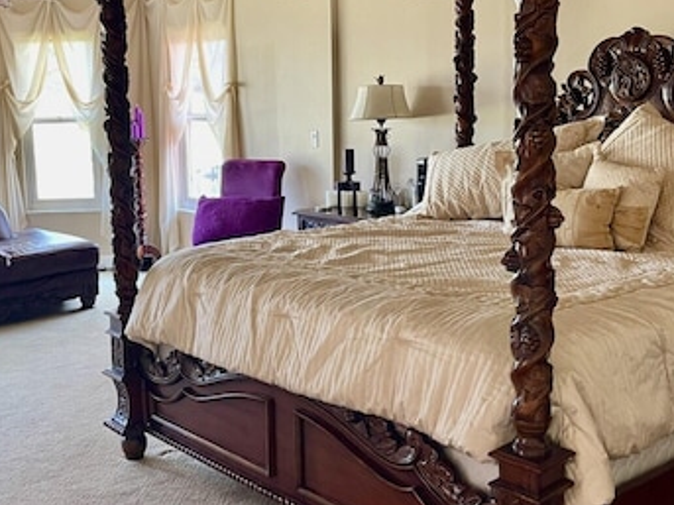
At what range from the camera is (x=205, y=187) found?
7555mm

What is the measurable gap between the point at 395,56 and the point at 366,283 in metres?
2.98

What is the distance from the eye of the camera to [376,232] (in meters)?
4.11

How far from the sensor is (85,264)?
6369mm

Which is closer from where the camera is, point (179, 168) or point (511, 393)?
point (511, 393)

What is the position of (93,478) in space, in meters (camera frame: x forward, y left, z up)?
(3.63, 0.98, -0.91)

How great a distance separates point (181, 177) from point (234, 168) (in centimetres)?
144

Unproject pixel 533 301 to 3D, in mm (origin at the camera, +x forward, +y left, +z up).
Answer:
(2277, -486, -121)

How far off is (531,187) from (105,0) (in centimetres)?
215

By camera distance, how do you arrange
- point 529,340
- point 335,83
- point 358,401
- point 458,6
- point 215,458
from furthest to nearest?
point 335,83 > point 458,6 > point 215,458 > point 358,401 > point 529,340

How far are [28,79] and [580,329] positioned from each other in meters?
6.10

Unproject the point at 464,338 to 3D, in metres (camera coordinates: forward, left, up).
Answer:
(2.52, -0.35, -0.24)

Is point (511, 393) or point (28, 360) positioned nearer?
point (511, 393)

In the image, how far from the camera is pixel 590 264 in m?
3.42

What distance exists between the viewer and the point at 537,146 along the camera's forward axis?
223cm

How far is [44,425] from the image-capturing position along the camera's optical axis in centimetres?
421

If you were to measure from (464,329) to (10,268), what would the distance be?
4.26 m

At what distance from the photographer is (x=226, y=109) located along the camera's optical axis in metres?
7.02

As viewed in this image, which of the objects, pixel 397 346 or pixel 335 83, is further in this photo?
pixel 335 83

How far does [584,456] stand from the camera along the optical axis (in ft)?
7.70

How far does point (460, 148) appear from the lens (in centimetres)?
495

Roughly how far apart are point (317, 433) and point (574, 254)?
1.31m

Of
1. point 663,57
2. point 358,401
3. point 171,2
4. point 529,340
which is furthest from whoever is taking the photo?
point 171,2
